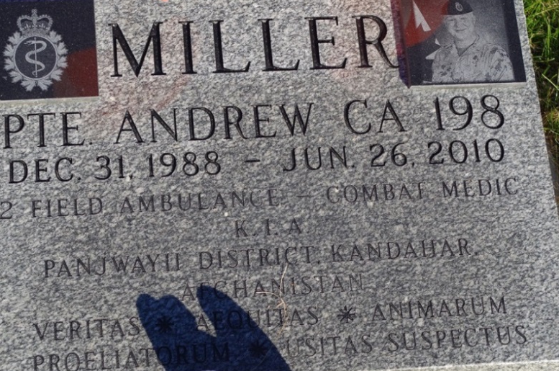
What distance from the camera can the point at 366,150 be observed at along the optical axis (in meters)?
3.06

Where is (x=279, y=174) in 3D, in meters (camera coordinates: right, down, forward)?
(0.00, -0.05, 3.01)

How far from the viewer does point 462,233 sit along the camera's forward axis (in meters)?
2.99

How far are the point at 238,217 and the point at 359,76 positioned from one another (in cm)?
82

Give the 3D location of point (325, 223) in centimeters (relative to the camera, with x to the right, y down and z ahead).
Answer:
(19, 16, 297)

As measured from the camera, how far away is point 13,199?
2.91m

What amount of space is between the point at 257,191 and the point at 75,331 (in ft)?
2.97

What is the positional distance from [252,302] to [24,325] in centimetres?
89

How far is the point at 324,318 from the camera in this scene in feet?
9.45

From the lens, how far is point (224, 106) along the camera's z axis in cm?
307

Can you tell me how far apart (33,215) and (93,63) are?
2.26ft

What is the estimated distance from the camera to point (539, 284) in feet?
9.68

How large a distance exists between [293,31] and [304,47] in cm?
9

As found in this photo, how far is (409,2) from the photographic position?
10.5ft

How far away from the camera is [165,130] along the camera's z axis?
3026mm

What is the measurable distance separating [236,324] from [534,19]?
235cm

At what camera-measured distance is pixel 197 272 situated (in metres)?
2.90

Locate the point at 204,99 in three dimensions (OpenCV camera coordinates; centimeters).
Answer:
(-32, -37, 307)
